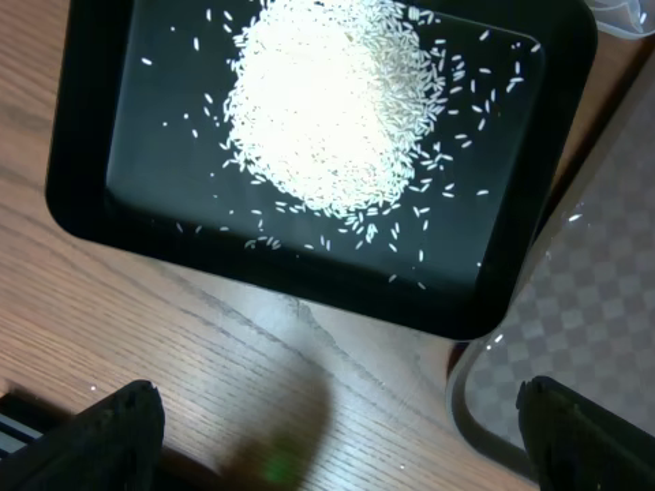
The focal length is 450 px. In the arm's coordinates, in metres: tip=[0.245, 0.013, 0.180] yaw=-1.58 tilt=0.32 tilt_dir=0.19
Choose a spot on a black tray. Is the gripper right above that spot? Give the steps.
Black tray: pixel (139, 188)
Where the gripper would land: (353, 256)
Offset right in the image ≈ -0.139 m
Offset up in the image ≈ 0.040 m
Image right, in the arm's axes = (cos(yaw), sin(yaw)) = (cos(-1.58), sin(-1.58)) = (-0.009, -1.000)
Image up, in the arm's axes = (-sin(yaw), cos(yaw)) = (1.000, -0.009)
Move = offset right · image right + offset up · image up = -0.139 · (-0.009, -1.000) + 0.040 · (1.000, -0.009) = (0.041, 0.139) m
Target = tip + move = (0.245, 0.013) + (0.041, 0.139) = (0.286, 0.152) m
Length of the move = √(0.041² + 0.139²) = 0.145 m
Lined up (within 0.02 m)? 0.145 ≥ 0.02, so no
